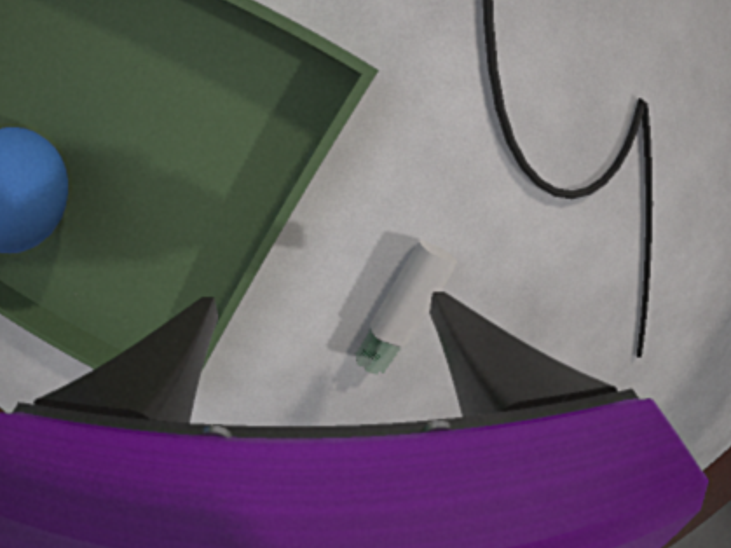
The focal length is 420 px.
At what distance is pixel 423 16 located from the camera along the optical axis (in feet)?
0.365

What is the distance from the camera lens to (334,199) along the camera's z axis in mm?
135

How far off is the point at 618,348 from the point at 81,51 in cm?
25.8

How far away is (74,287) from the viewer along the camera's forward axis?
0.134m

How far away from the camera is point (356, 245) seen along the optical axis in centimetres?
14.3

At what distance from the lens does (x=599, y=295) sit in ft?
0.553

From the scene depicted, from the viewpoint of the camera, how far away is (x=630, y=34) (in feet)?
0.388

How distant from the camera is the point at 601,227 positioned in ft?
0.502

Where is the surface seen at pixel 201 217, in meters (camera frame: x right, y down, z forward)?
(-0.053, -0.018, 0.129)

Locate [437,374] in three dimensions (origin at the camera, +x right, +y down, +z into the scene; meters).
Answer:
(0.031, 0.043, 0.175)

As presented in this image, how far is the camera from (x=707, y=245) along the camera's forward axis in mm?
167

